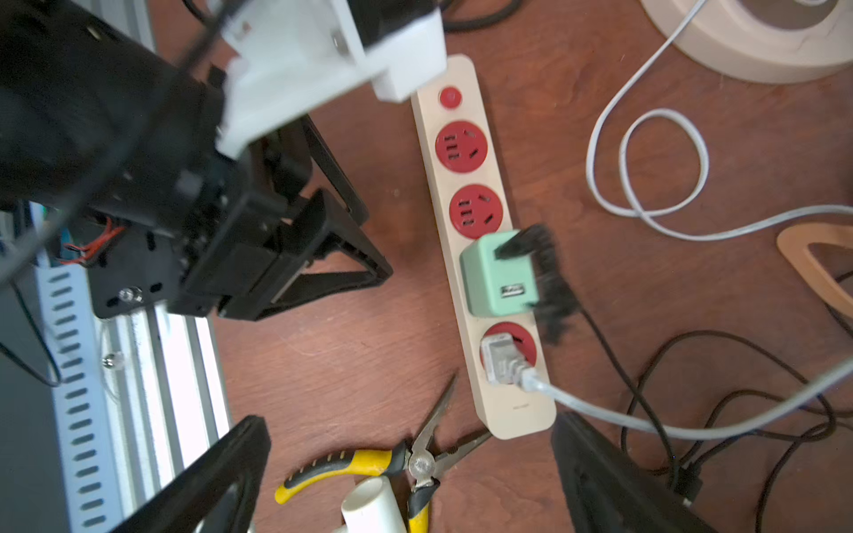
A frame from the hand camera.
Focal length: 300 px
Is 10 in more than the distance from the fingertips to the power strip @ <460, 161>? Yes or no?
Yes.
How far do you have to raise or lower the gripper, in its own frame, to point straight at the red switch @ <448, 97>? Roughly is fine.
Shift 0.09 m up.
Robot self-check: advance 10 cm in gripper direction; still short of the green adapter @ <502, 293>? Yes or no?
No.
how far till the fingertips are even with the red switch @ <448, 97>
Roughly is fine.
Approximately 0.17 m.
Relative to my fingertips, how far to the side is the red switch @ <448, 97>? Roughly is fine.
Approximately 0.02 m right.
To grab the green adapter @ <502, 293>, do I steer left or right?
Hmm, right.
